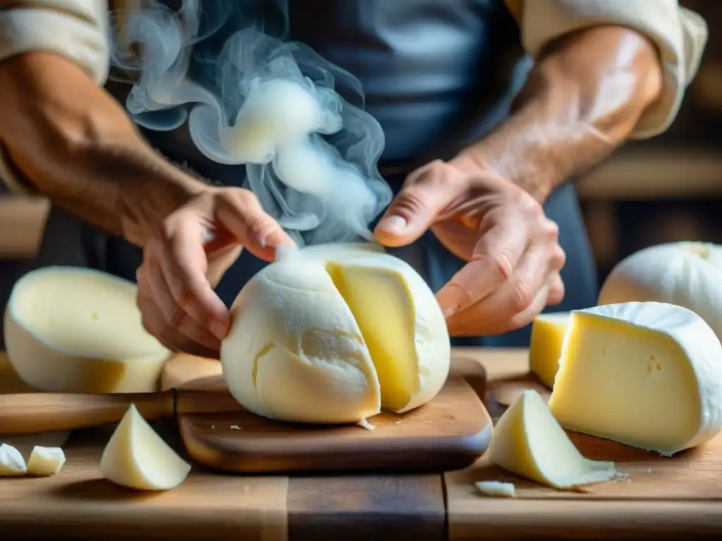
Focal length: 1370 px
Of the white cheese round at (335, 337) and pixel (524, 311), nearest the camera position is the white cheese round at (335, 337).
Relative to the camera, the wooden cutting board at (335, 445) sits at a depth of 807 mm.
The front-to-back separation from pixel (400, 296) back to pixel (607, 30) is 268 mm.
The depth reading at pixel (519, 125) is 1091 mm.
